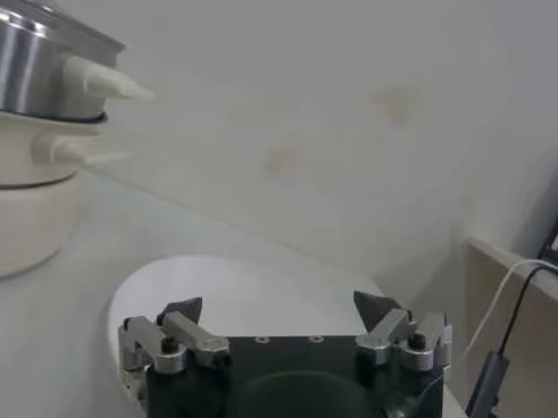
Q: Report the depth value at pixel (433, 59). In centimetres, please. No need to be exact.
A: 67 centimetres
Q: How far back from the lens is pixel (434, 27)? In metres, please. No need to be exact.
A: 0.65 metres
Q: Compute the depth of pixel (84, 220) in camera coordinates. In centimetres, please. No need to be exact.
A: 48 centimetres
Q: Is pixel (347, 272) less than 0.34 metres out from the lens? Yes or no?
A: no
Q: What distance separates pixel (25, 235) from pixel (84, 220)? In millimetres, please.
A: 176 millimetres
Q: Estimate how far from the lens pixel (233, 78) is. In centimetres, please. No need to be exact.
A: 65 centimetres
